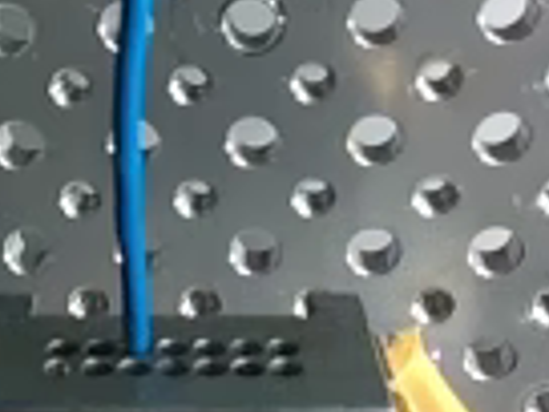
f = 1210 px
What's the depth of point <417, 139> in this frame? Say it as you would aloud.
Twenty centimetres.
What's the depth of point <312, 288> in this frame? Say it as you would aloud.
Twenty-one centimetres.
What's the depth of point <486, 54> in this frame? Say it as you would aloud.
Twenty centimetres.
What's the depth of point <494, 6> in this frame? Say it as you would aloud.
Nineteen centimetres.
